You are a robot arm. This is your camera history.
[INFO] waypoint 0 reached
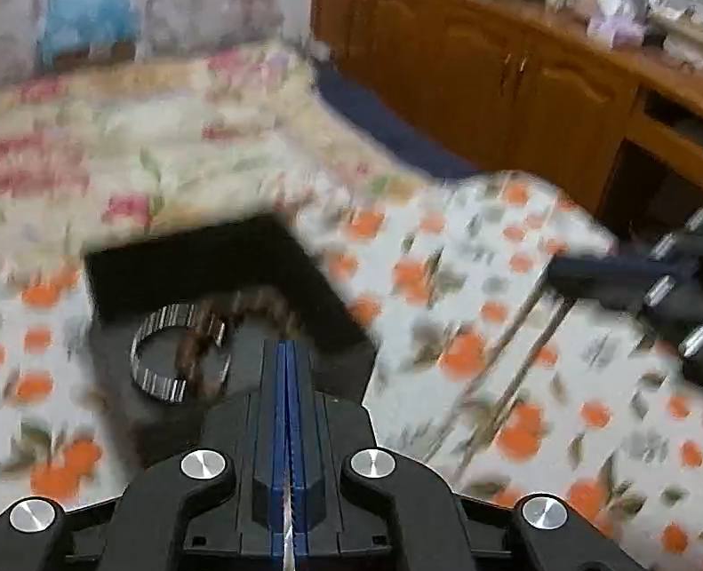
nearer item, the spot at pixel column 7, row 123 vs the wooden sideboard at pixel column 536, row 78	the spot at pixel column 7, row 123
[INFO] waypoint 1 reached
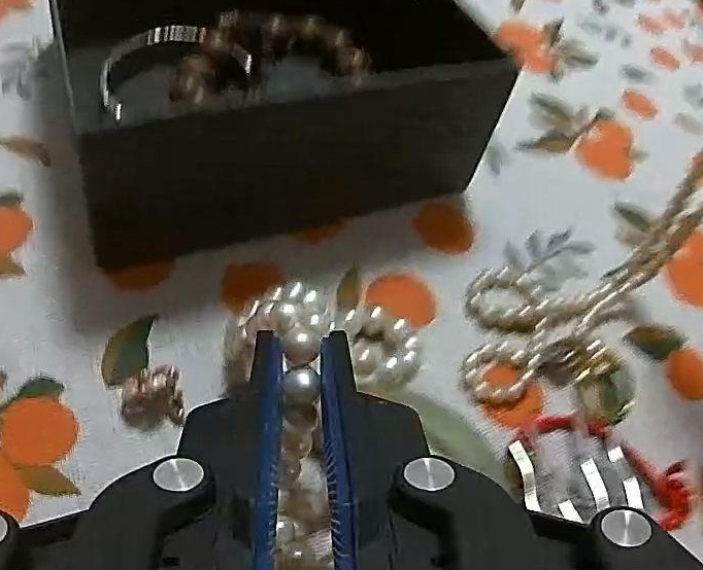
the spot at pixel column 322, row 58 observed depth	0.245 metres
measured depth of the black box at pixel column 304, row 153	0.166 metres
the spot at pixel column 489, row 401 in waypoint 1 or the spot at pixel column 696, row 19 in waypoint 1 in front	the spot at pixel column 489, row 401 in waypoint 1
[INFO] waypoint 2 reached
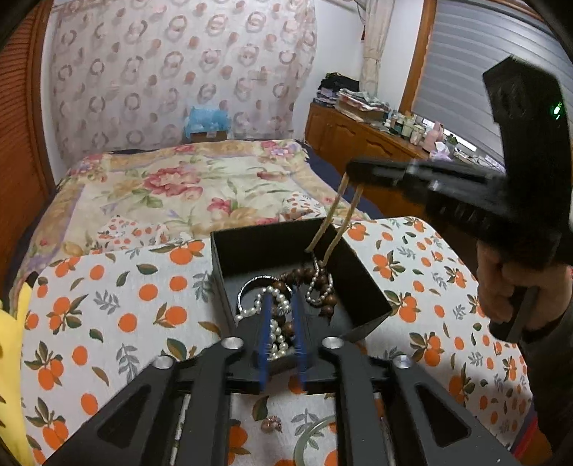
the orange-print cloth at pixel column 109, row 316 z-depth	0.165 metres
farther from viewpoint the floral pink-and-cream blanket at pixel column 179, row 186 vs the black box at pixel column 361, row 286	the floral pink-and-cream blanket
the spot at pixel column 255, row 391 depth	0.064 metres
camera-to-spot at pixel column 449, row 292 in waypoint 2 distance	0.282 metres
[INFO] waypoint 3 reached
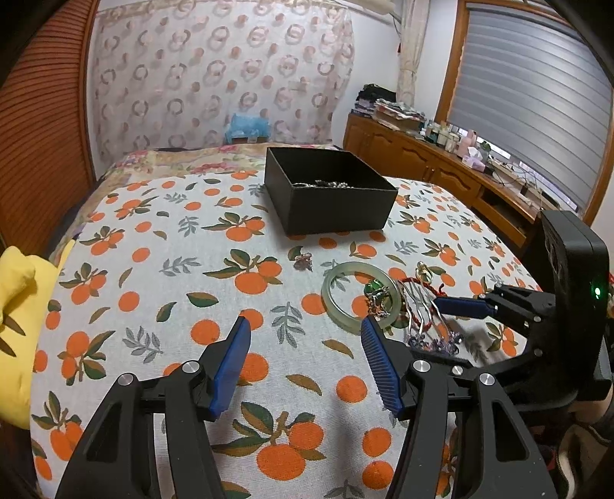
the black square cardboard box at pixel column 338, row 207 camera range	0.240 metres
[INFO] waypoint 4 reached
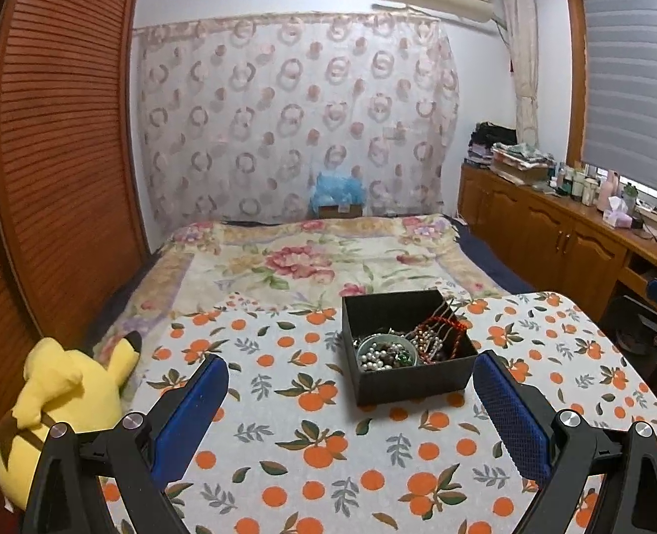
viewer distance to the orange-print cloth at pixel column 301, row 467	0.238 metres
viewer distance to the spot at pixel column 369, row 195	2.222 metres
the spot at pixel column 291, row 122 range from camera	1.935 metres
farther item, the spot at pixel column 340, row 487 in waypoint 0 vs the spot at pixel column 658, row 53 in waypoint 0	the spot at pixel column 658, row 53 in waypoint 0
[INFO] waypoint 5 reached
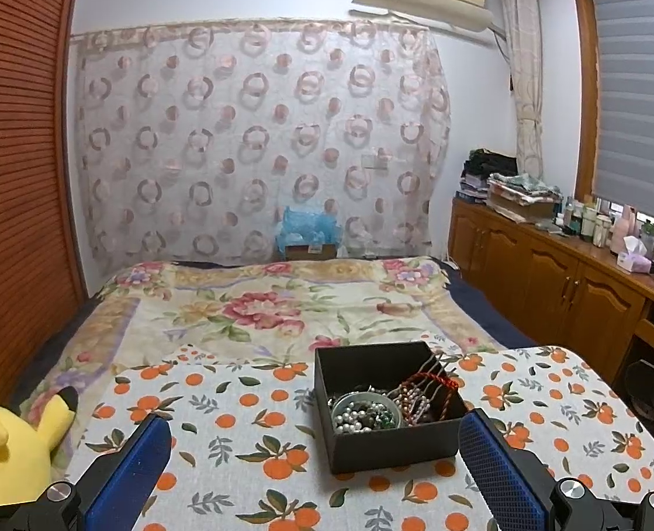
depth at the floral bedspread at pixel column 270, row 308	1.212 metres
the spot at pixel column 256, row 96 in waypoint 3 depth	1.659 metres
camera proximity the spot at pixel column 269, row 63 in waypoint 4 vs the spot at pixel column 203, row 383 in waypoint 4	the spot at pixel column 203, row 383 in waypoint 4
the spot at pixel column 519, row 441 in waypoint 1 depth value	0.170 metres
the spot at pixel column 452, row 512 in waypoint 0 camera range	0.075 metres
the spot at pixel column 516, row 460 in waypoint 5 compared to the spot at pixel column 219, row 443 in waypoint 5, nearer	the spot at pixel column 516, row 460 in waypoint 5
